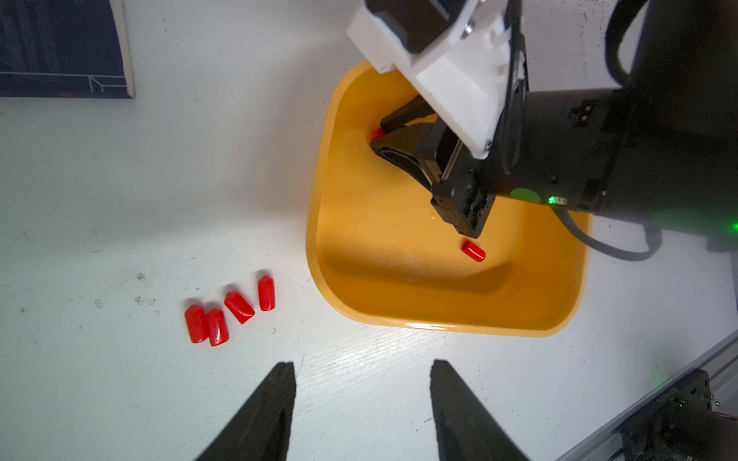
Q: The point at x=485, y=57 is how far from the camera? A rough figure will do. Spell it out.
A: four inches
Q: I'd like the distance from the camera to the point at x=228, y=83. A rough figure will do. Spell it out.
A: eight inches
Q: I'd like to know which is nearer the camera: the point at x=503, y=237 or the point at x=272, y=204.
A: the point at x=272, y=204
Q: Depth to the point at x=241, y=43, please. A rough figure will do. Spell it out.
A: eight inches
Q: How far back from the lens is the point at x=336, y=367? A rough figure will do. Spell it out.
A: nine inches
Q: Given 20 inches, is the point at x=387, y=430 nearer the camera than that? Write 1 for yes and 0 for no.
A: 1
